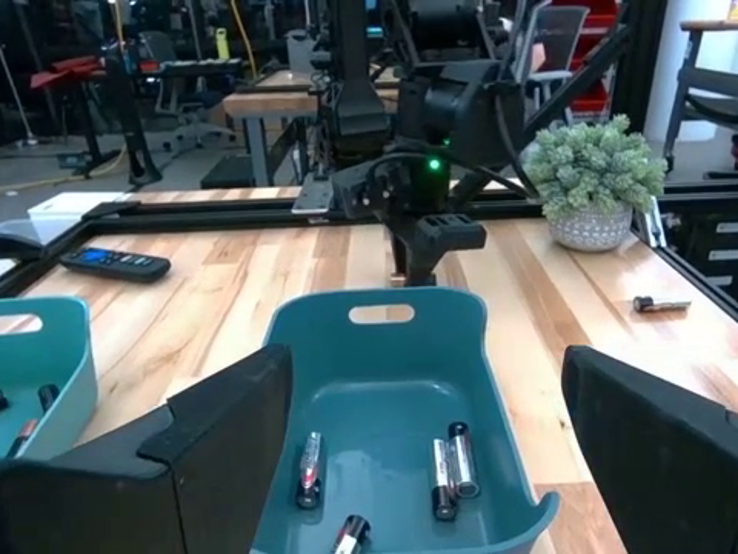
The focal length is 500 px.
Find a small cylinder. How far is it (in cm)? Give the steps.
Pixel: (462, 454)
Endpoints: (455, 422), (468, 498)
Size in pixels = √((468 - 455)² + (498 - 422)²) = 77 px
Actual size ≈ 5.0 cm
Distance = focal length × actual size / size in pixels = 500 × 5.0 / 77 = 32.5 cm
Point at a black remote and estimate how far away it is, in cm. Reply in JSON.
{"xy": [109, 263], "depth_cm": 56.9}
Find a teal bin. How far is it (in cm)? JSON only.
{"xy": [392, 379], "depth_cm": 38.3}
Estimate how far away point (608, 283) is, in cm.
52.1
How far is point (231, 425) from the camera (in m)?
0.073
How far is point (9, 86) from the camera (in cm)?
424.0
